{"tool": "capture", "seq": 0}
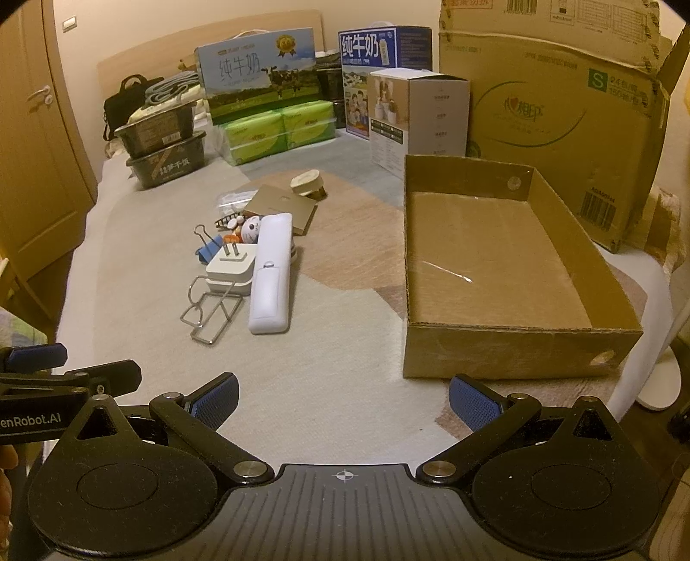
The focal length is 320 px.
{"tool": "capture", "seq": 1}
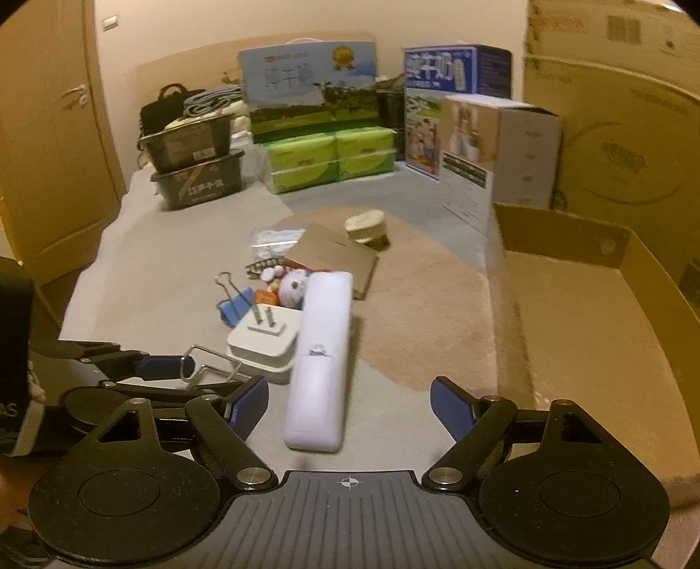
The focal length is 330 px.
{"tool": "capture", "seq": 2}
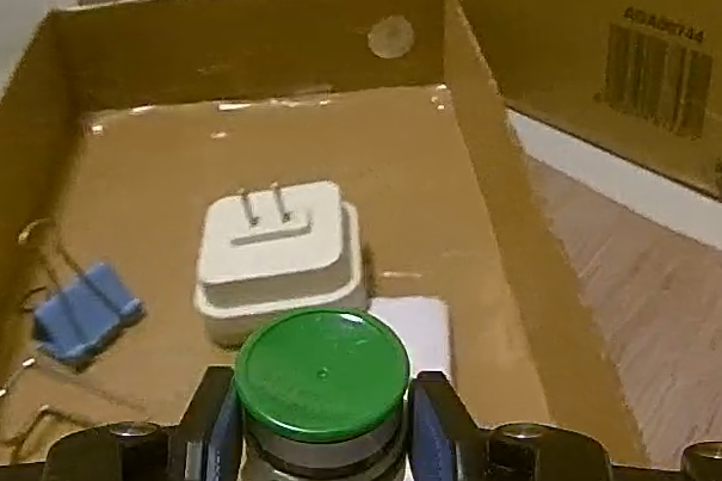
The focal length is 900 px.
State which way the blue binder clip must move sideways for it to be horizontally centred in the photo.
right
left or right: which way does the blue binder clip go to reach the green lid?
right
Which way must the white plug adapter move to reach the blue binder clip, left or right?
left
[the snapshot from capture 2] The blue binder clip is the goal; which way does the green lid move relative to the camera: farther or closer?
farther
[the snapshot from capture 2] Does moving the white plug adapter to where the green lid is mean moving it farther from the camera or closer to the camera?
closer
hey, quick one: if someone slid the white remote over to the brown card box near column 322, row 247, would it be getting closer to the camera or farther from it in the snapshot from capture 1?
farther
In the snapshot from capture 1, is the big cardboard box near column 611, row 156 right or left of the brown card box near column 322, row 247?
right
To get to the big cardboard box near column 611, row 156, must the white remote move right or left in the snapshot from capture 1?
right
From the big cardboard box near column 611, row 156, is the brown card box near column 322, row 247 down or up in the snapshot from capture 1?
down
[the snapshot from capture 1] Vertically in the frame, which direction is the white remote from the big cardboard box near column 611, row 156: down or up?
down
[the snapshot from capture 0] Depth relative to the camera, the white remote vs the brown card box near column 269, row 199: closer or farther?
closer
